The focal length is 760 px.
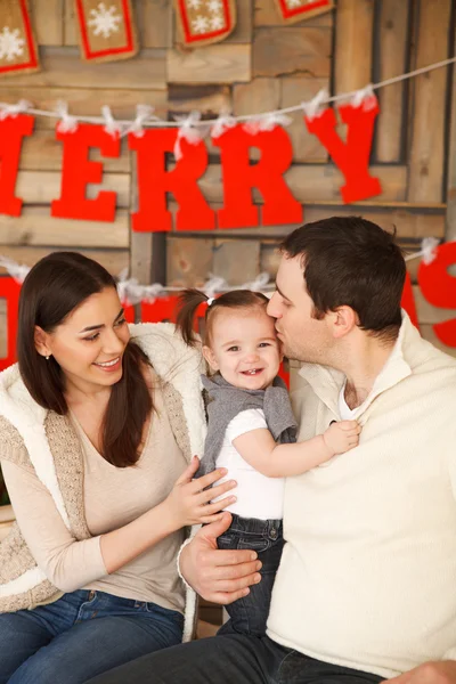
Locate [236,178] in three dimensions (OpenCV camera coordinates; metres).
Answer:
(0.04, -0.69, 3.20)

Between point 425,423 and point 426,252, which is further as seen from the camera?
point 426,252

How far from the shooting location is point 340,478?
1652 mm

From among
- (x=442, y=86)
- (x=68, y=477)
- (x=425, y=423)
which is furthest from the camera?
(x=442, y=86)

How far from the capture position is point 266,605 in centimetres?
177

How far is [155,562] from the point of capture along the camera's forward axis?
76.5 inches

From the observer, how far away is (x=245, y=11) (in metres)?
3.14

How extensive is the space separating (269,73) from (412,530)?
87.2 inches

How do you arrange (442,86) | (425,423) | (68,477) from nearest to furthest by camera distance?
(425,423)
(68,477)
(442,86)

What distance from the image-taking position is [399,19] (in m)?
3.15

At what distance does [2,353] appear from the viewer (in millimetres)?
3338

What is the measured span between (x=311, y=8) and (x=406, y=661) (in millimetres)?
2534

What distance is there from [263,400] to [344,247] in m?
0.40

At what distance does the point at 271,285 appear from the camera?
10.8ft

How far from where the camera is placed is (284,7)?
309 cm

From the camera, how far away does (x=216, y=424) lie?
5.94 feet

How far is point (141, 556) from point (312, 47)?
222cm

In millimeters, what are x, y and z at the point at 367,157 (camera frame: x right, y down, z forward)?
(577, -761, 3150)

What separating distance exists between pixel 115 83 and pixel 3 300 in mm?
1046

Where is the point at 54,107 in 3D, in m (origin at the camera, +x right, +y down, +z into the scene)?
(-0.74, -0.99, 3.23)

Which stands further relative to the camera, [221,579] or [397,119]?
[397,119]

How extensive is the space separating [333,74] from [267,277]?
89cm

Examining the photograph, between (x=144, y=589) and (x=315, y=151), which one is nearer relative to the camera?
(x=144, y=589)
